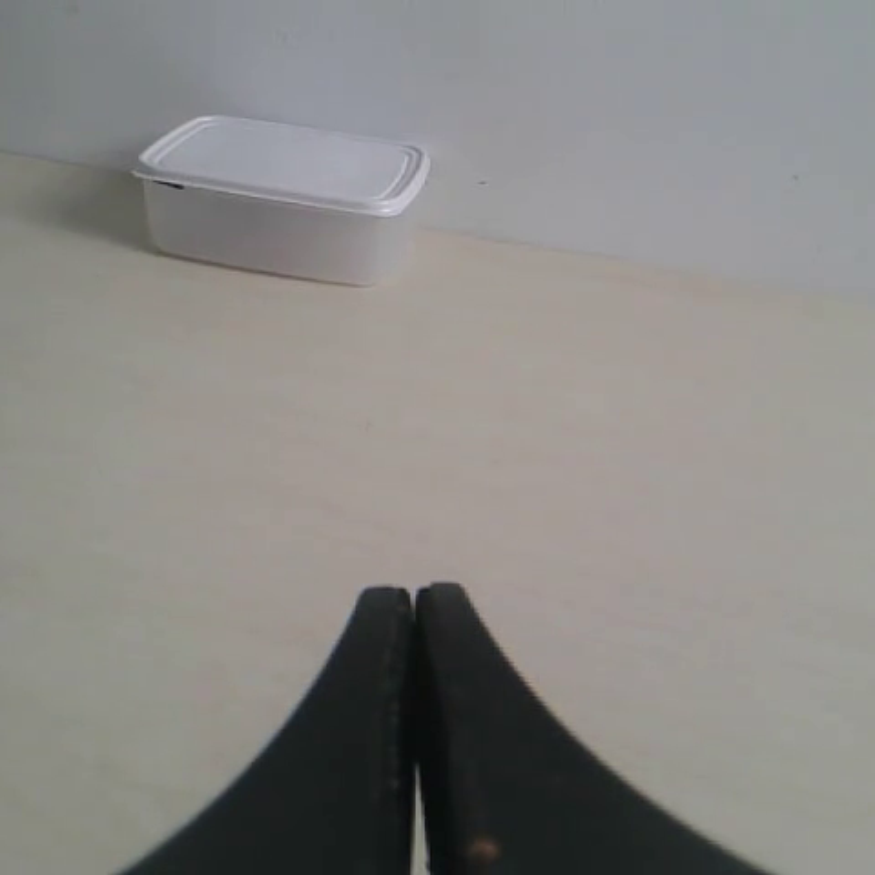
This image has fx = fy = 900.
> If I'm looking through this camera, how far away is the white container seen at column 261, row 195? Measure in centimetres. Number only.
59.0
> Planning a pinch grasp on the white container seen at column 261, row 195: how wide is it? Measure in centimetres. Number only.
18.5
